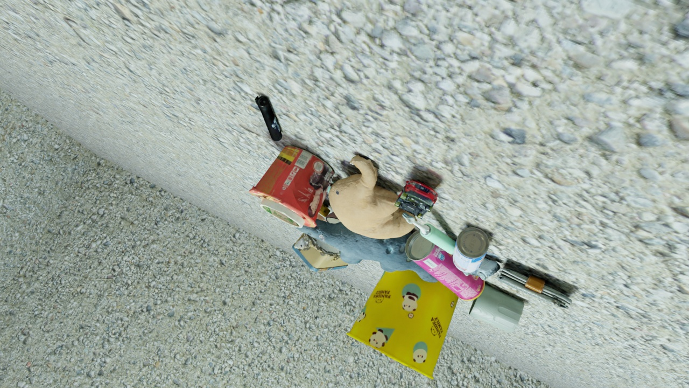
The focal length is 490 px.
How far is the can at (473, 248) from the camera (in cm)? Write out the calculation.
Endpoints: (479, 228), (464, 273)
Physical span ~ 8.4 cm
Apparent span = sqrt((479 - 464)**2 + (273 - 228)**2) = 47 px
Distance from the camera = focal length * physical span / apparent span = 490 * 8.4 / 47 = 87.6 cm
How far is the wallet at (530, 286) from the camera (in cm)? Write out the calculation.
Endpoints: (499, 269), (571, 301)
Physical span ~ 14.6 cm
Apparent span = sqrt((571 - 499)**2 + (301 - 269)**2) = 79 px
Distance from the camera = focal length * physical span / apparent span = 490 * 14.6 / 79 = 90.6 cm
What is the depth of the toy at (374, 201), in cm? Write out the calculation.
Endpoints: (351, 158), (408, 233)
Physical span ~ 16.3 cm
Apparent span = sqrt((408 - 351)**2 + (233 - 158)**2) = 94 px
Distance from the camera = focal length * physical span / apparent span = 490 * 16.3 / 94 = 85.0 cm
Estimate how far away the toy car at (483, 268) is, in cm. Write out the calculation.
Endpoints: (470, 273), (501, 266)
Physical span ~ 6.2 cm
Apparent span = sqrt((501 - 470)**2 + (273 - 266)**2) = 32 px
Distance from the camera = focal length * physical span / apparent span = 490 * 6.2 / 32 = 94.9 cm
